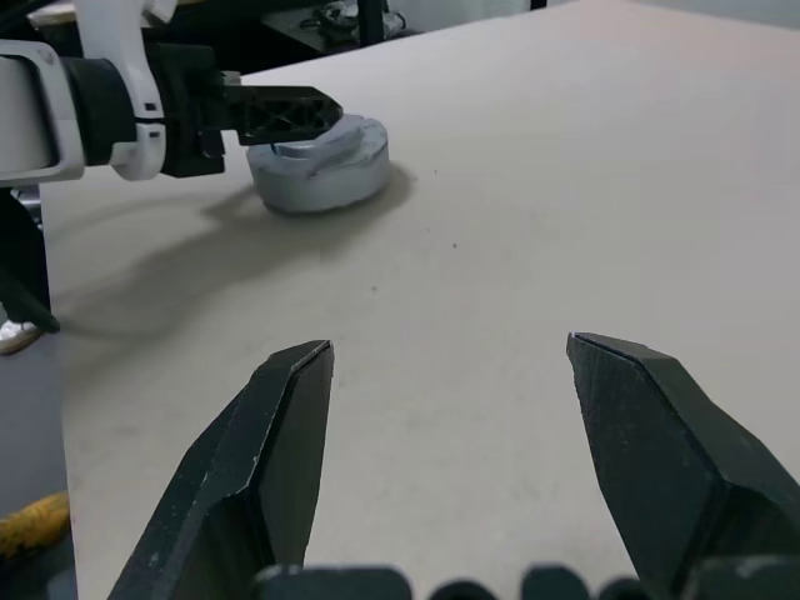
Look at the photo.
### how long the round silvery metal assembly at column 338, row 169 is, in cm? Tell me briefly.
The longest measurement of the round silvery metal assembly at column 338, row 169 is around 8.7cm.

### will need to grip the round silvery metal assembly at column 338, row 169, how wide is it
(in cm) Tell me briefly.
Width-wise, the round silvery metal assembly at column 338, row 169 comes in at 4.1cm.

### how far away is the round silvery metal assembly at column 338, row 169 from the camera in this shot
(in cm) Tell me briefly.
The round silvery metal assembly at column 338, row 169 is at a depth of 29.2cm.

